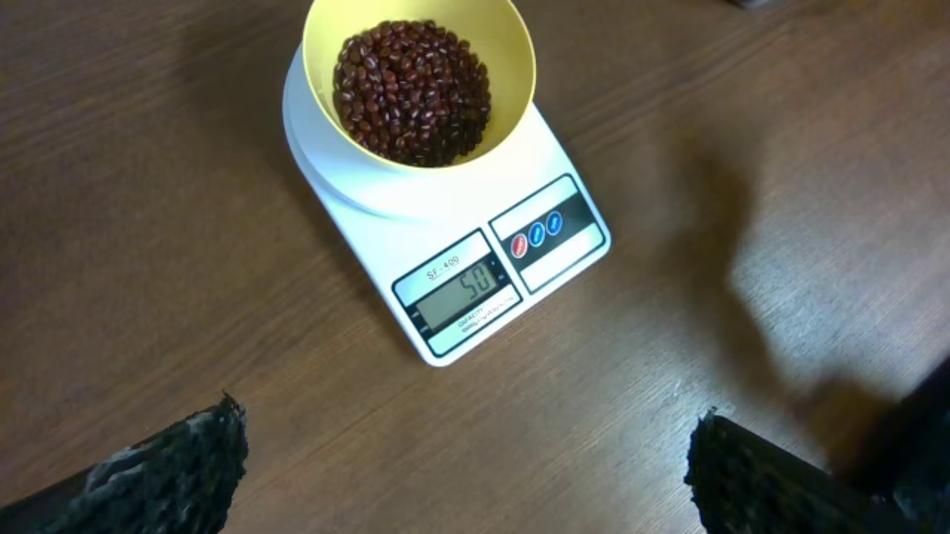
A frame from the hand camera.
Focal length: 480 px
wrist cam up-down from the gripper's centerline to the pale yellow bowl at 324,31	7cm up
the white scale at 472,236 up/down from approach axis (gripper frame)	4cm down
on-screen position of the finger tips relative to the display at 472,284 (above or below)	below
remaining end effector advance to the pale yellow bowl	21cm
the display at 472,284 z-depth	31cm
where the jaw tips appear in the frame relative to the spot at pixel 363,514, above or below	above
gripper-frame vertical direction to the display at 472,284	down
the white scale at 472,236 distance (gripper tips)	22cm
